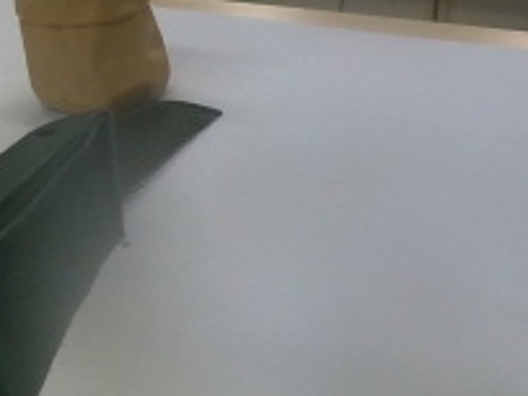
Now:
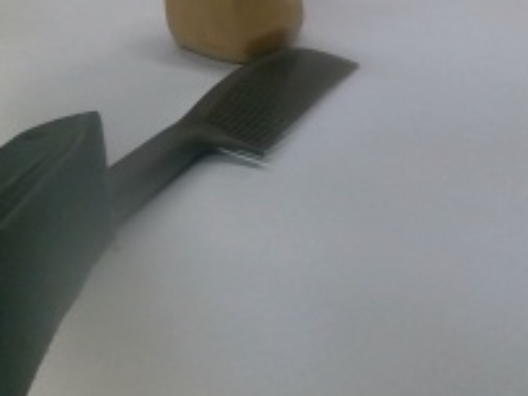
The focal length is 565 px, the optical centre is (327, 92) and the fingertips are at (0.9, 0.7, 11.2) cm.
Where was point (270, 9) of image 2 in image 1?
[132, 65]
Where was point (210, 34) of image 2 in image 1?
[73, 94]
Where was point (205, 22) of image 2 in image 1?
[67, 81]
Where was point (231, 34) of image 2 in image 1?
[94, 92]
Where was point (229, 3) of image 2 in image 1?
[88, 62]
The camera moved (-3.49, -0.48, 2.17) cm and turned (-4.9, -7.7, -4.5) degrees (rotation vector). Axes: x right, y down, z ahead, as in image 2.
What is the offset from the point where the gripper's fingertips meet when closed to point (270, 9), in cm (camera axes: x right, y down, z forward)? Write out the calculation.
Match in image 1: (132, 65)
Lens distortion: small
Corrected for the turn = (132, 65) rotated by (4.9, 7.7, 4.5) degrees = (217, 6)
Parallax in x = 217 - 270 = -53 px
Pixels from centre = 217 - 327 = -110 px
Depth = (focal length × move right - pixels from centre × move ahead) / parallax = (565 × (-3.49) - (-110) × 2.17) / (-53) = (-1971.85 - (-238.7)) / (-53) = -1733.15 / (-53) = 32.7 cm
Right of the camera = (x - centre x) × depth / focal length = (270 - 327) × 32.7 / 565 = -3.3 cm
Down from the camera = (y - centre y) × depth / focal length = (9 - 92) × 32.7 / 565 = -4.8 cm
Offset = (right, down, depth) - fingertips = (-3.3, -4.8, 32.7) - (0.9, 0.7, 11.2) = (-4.2, -5.5, 21.5) cm
Would the fingertips close on that exact spot? no
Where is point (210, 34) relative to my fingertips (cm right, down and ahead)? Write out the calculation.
Match in image 1: (73, 94)
Lens distortion: small
Corrected for the turn = (73, 94) rotated by (4.9, 7.7, 4.5) degrees = (161, 30)
Parallax in x = 161 - 210 = -49 px
Pixels from centre = 161 - 327 = -166 px
Depth = (focal length × move right - pixels from centre × move ahead) / parallax = (565 × (-3.49) - (-166) × 2.17) / (-49) = (-1971.85 - (-360.22)) / (-49) = -1611.63 / (-49) = 32.9 cm
Right of the camera = (x - centre x) × depth / focal length = (210 - 327) × 32.9 / 565 = -6.8 cm
Down from the camera = (y - centre y) × depth / focal length = (34 - 92) × 32.9 / 565 = -3.4 cm
Offset = (right, down, depth) - fingertips = (-6.8, -3.4, 32.9) - (0.9, 0.7, 11.2) = (-7.7, -4.1, 21.7) cm
Would the fingertips close on that exact spot? no
